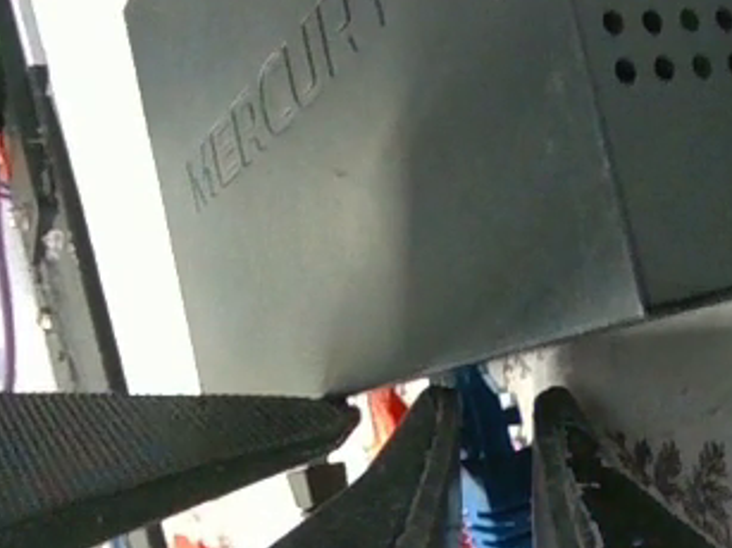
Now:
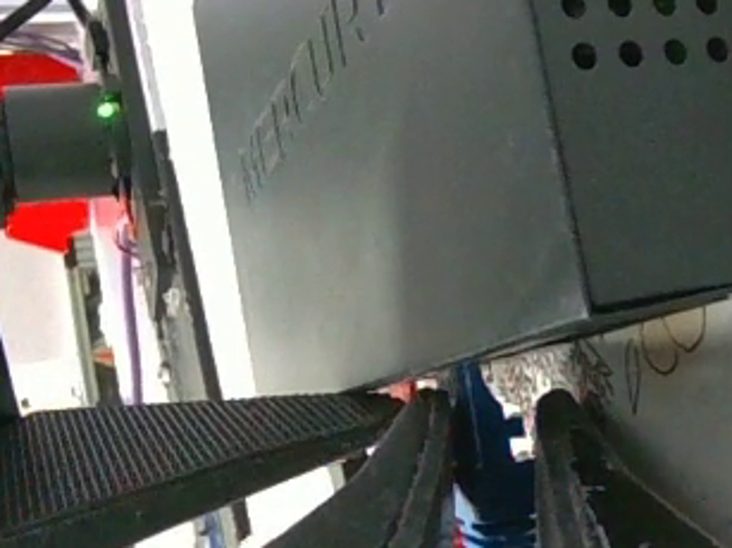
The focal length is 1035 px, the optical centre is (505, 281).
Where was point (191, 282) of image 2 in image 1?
[78, 225]
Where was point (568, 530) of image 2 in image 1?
on the gripper
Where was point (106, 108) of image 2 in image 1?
out of view
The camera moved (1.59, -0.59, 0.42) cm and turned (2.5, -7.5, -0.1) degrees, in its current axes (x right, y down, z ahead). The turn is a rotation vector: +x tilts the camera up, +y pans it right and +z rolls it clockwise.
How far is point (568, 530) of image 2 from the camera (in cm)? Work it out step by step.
In image 1: it moves with the camera, so can't triangulate
Estimated depth ≈ 9.1 cm
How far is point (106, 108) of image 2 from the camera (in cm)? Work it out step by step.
In image 1: out of view, so can't triangulate
Estimated depth ≈ 53.9 cm
